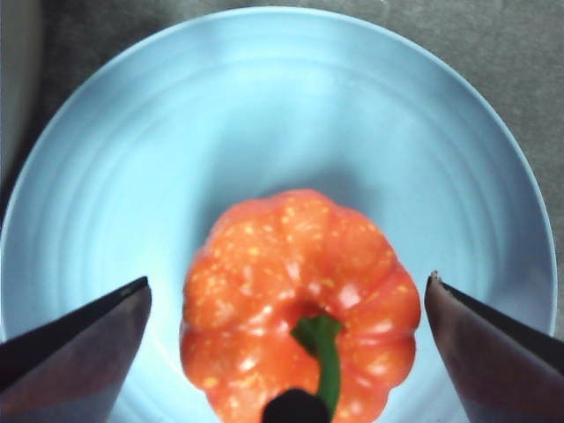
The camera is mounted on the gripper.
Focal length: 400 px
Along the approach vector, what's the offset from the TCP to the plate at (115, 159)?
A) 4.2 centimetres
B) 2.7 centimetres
A)
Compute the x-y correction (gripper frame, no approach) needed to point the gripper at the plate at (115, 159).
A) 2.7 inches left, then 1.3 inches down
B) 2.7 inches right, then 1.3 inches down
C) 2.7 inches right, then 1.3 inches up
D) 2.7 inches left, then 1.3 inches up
D)
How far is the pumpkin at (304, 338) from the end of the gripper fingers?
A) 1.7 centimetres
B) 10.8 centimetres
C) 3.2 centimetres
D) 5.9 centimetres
C)
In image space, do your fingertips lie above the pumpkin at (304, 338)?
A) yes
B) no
A)
